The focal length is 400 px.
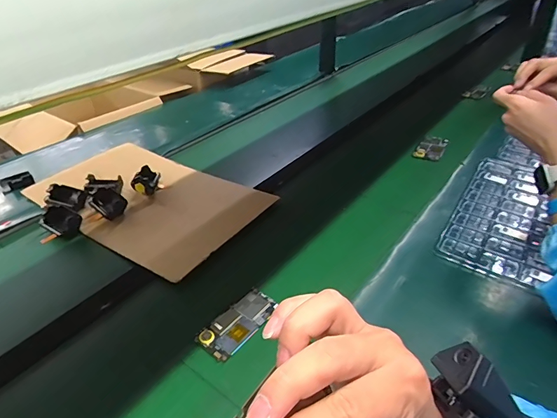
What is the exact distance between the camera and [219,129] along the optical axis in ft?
3.85

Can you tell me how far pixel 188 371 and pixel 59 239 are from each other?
0.42 metres

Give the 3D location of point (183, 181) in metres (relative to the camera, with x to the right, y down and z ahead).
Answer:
(-0.218, -0.062, 0.910)

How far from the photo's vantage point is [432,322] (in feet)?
1.89

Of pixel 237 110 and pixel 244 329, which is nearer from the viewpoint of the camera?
pixel 244 329

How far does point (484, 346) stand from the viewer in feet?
1.79

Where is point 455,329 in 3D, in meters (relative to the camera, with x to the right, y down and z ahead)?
(0.254, 0.172, 0.567)

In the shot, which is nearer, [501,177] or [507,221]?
[507,221]

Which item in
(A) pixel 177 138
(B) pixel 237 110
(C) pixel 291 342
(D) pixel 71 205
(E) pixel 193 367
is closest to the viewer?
(C) pixel 291 342

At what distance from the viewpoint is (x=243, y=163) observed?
107.7 centimetres

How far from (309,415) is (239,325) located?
0.39 metres

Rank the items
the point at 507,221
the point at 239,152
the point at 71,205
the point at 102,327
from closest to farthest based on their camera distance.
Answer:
the point at 102,327, the point at 507,221, the point at 71,205, the point at 239,152

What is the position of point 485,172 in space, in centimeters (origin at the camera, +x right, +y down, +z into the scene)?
(45.7, -8.0, 87.4)

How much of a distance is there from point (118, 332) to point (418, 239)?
20.45 inches

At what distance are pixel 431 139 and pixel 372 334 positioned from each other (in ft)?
2.96

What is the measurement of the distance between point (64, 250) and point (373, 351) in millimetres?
707

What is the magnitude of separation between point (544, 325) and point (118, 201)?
77.3cm

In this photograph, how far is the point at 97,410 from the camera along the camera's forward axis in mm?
586

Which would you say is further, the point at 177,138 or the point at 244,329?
the point at 177,138

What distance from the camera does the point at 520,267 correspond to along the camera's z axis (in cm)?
64.3

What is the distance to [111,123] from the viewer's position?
126.0cm

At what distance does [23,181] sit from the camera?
0.93 meters

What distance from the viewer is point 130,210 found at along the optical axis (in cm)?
84.4
